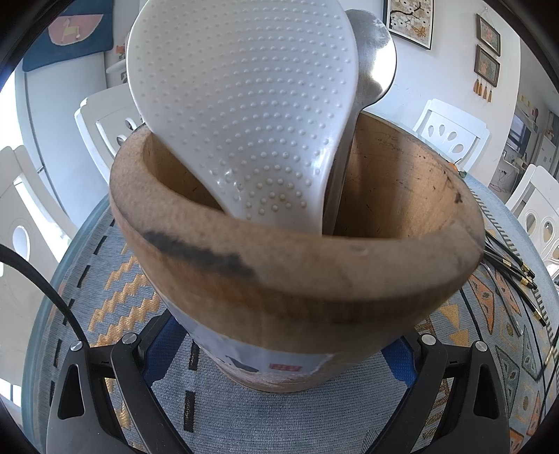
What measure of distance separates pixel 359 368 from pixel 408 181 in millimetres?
111

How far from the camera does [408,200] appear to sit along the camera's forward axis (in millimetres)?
70

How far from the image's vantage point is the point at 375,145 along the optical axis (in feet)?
0.255

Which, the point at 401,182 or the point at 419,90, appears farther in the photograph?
the point at 419,90

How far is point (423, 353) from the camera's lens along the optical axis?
0.199ft

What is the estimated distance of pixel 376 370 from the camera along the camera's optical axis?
0.106 meters

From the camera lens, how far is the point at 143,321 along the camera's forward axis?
0.119 meters

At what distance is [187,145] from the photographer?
0.062 metres

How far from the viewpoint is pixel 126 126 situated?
0.381 meters

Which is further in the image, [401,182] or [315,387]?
[315,387]

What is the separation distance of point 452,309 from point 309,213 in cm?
16.8

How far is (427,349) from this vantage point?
61mm

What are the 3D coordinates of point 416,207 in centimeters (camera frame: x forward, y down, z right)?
(6.5, -1.0, 5.0)

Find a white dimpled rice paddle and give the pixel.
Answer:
(245, 104)

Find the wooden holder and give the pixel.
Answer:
(313,279)

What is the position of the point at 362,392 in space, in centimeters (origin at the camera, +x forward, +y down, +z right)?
(9.6, 9.6, 5.1)

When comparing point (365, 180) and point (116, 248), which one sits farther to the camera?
point (116, 248)

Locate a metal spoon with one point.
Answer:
(378, 70)

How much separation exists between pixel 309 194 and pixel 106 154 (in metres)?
0.466
